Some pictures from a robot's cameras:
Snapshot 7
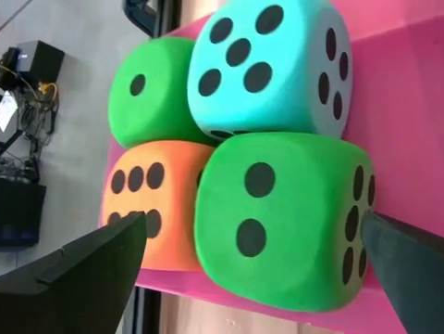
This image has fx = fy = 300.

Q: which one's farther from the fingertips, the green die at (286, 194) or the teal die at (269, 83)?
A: the teal die
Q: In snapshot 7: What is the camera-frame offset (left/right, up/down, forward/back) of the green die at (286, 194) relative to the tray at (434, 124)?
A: left: 3.7 inches, then down: 1.5 inches, then back: 1.6 inches
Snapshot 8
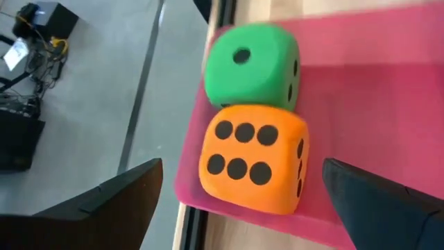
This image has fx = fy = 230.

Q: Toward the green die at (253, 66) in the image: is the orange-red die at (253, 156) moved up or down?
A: up
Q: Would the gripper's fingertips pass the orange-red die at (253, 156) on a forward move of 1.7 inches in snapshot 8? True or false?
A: false
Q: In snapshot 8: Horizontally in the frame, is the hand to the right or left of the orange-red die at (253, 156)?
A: left
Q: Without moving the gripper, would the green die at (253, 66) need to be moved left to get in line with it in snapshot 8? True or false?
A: true
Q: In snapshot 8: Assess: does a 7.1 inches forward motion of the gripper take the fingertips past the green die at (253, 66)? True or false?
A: true
